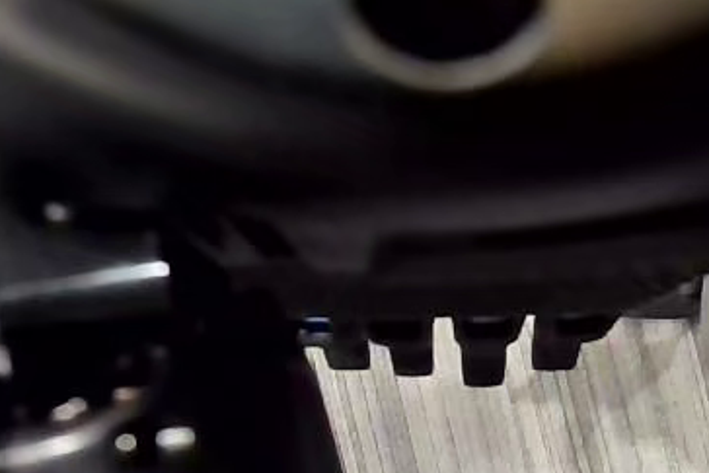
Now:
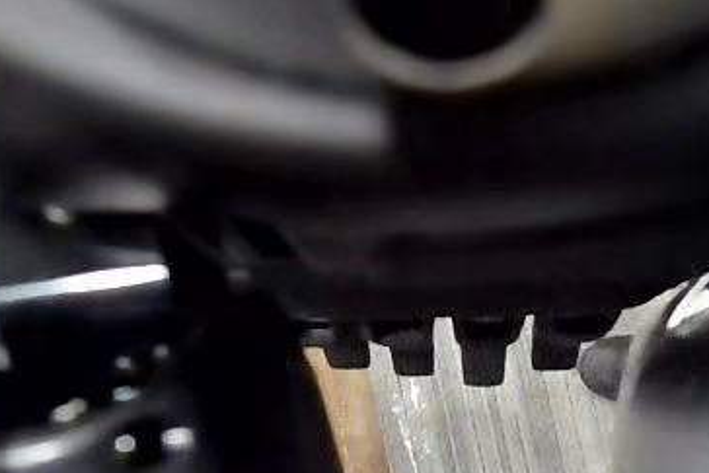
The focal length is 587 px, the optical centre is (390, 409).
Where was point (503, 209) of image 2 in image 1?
on the gripper
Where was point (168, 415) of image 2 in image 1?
on the gripper
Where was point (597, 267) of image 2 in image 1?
on the gripper
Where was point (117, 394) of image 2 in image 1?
on the gripper
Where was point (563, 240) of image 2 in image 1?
on the gripper
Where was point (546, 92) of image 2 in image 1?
on the gripper
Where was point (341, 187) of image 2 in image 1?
on the gripper
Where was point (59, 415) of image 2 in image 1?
on the gripper
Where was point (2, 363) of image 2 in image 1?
on the gripper
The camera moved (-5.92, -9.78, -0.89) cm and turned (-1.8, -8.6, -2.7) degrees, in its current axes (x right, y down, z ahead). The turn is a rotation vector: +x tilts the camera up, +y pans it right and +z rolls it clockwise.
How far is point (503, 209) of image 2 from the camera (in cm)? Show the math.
In image 1: it moves with the camera, so can't triangulate
Depth by eye: about 5.4 cm
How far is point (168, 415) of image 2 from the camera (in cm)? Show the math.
In image 1: it moves with the camera, so can't triangulate
Depth by eye: about 5.0 cm
